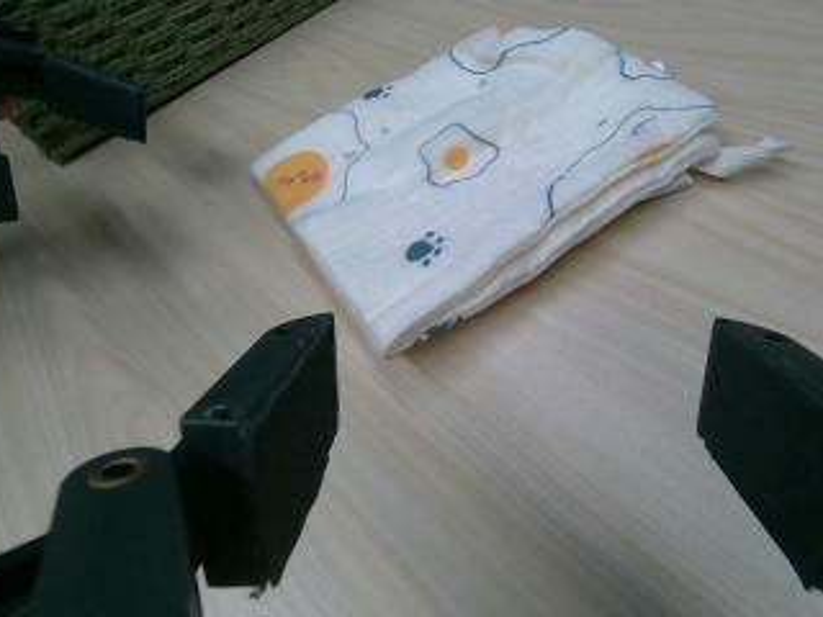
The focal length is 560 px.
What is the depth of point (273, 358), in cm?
6.9
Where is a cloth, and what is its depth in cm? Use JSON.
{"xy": [443, 183], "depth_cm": 22.1}
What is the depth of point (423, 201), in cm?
21.6
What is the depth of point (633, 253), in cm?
19.4
